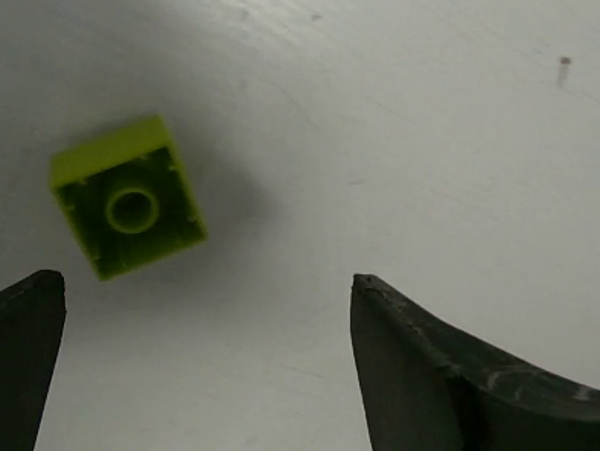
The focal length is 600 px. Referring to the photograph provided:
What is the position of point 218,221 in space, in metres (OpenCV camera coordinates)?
(-0.026, -0.001, 0.186)

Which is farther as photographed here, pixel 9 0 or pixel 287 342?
pixel 287 342

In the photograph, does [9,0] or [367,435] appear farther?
[367,435]

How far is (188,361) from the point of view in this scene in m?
0.209

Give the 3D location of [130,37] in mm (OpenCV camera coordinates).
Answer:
(-44, -49, 150)

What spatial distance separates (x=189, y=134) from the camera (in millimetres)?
168

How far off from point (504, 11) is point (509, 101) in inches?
1.17

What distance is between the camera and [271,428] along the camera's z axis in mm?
241

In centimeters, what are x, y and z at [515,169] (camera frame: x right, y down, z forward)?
(7.4, -1.9, 21.7)

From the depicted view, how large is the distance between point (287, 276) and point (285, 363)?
1.56 inches

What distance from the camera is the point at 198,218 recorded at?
0.156 meters

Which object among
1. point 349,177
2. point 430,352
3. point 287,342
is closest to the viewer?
point 430,352

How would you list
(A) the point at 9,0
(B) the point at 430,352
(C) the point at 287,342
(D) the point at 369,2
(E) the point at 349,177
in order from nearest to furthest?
(B) the point at 430,352 → (A) the point at 9,0 → (D) the point at 369,2 → (E) the point at 349,177 → (C) the point at 287,342

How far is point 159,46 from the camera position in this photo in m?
0.153

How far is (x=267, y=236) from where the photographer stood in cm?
19.5

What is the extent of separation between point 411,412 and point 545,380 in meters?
0.024

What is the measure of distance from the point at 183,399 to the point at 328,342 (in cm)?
5.8

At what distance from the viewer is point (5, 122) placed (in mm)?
148

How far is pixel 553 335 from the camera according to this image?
270 millimetres

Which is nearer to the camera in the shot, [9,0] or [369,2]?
[9,0]

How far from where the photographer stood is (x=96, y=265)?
0.152 metres

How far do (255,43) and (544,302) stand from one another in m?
0.167

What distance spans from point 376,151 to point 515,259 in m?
0.082
